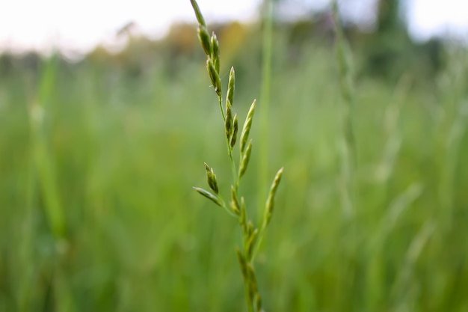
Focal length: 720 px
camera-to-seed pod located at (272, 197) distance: 15 centimeters.
